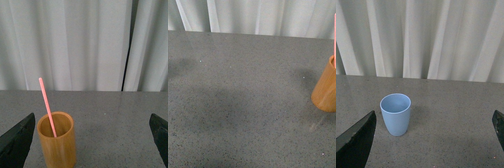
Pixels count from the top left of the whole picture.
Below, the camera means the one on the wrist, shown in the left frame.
* **TCP approach distance the chopstick at (47, 105):** 175mm
* **the chopstick at (47, 105) side-to-side offset relative to the gripper:** 79mm to the left
* **Tool tip up/down in camera frame to the holder at (56, 141):** Down
* **TCP approach distance the holder at (56, 141):** 104mm
* **the holder at (56, 141) horizontal offset from tool tip:** 51mm to the left
